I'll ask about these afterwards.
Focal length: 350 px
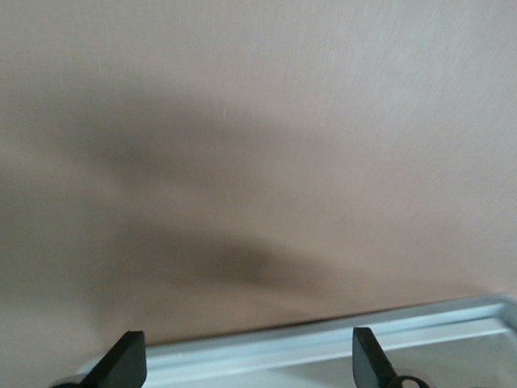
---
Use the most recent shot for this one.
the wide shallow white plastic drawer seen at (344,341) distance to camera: 21.8 cm
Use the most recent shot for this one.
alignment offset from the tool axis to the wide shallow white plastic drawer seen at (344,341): right 5.5 cm; down 2.8 cm
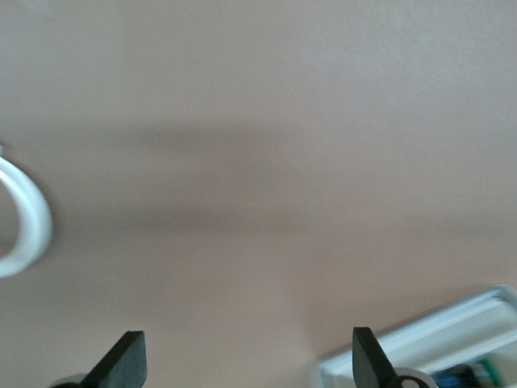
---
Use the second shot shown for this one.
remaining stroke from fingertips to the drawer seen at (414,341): 29.4 cm
